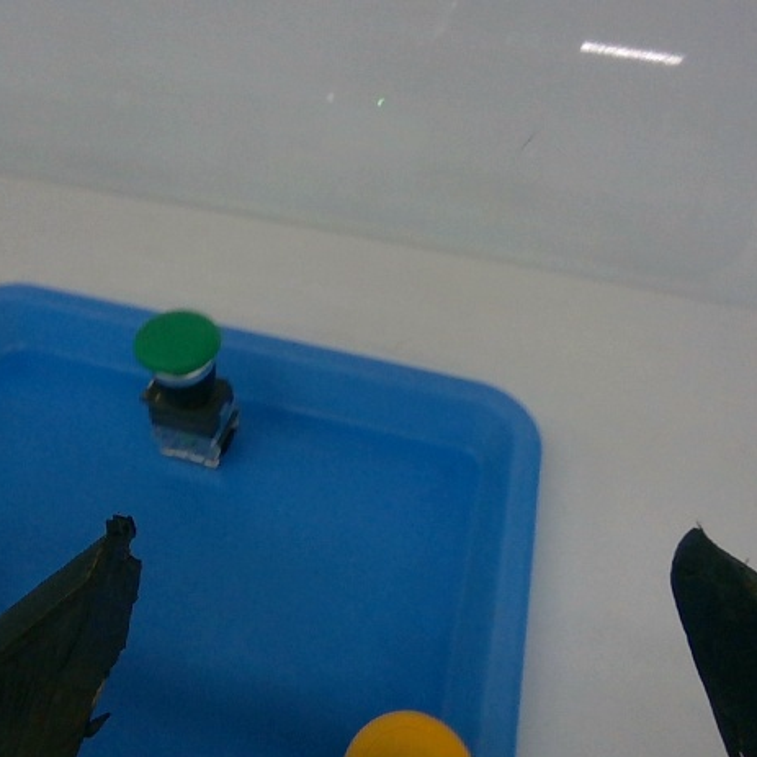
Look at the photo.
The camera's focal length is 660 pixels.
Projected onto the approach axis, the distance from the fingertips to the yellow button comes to 34 millimeters.
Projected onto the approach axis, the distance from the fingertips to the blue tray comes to 140 millimeters.
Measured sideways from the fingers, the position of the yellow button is 8 millimeters right.
